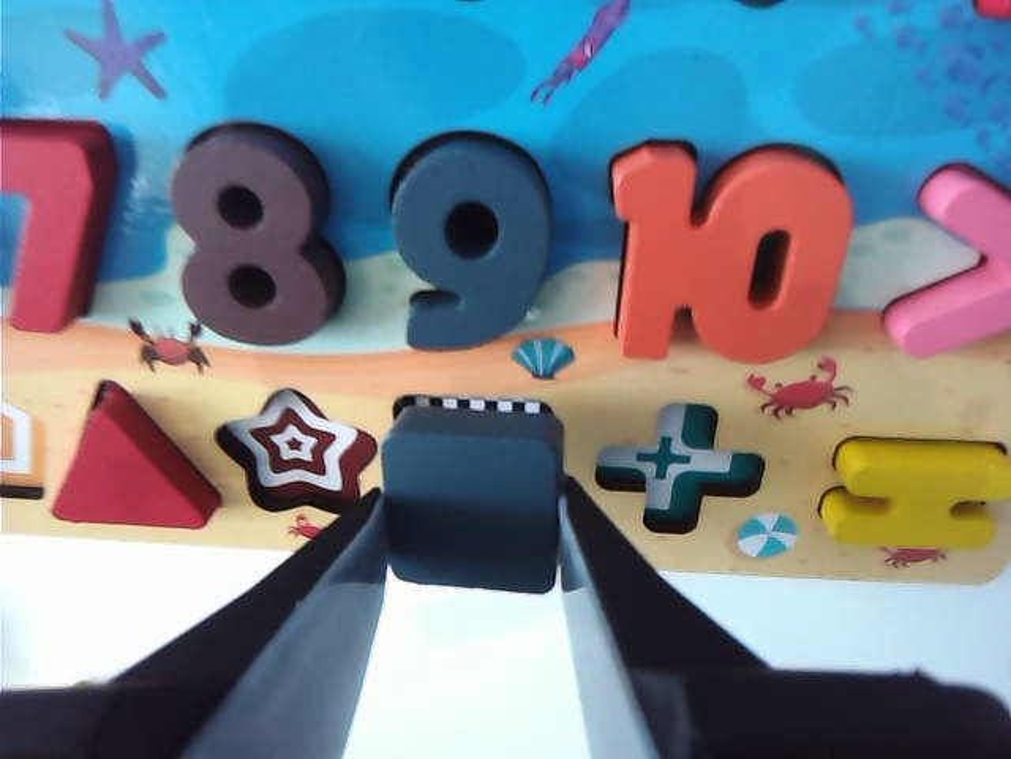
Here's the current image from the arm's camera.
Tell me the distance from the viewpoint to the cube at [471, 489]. ~117mm
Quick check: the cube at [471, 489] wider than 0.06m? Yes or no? no
